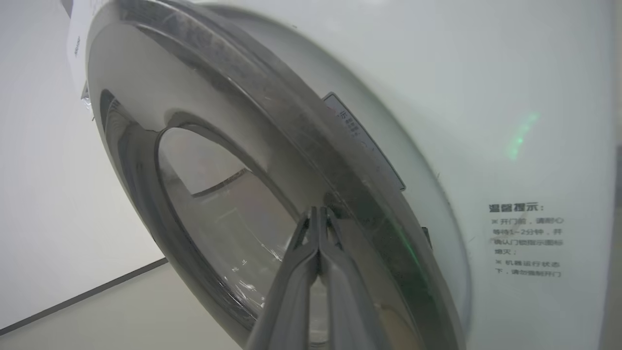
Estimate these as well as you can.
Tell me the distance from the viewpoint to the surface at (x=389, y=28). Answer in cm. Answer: Looks like 9.4 centimeters.
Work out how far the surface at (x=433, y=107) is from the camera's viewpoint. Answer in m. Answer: Close to 0.097 meters.
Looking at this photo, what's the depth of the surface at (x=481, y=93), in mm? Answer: Approximately 86 millimeters.
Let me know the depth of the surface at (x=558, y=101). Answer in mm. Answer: Around 76 millimeters.
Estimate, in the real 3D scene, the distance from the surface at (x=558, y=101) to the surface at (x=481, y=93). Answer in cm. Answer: They're about 2.3 centimeters apart.
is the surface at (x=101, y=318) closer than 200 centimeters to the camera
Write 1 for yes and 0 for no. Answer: 1
